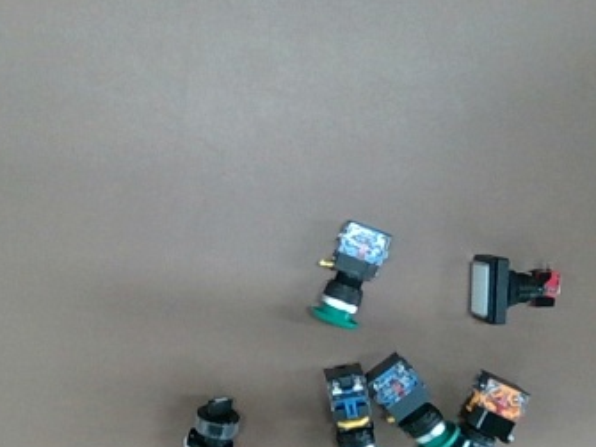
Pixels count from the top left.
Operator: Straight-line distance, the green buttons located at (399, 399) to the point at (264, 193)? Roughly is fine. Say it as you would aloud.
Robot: Nineteen centimetres
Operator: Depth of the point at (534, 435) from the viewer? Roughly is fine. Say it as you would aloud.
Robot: Fifty-six centimetres
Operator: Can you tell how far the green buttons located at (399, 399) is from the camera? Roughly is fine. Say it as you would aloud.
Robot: Fifty-two centimetres
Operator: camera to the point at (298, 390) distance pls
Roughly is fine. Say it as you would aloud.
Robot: Fifty-five centimetres
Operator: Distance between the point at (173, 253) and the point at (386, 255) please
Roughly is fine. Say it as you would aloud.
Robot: Seventeen centimetres
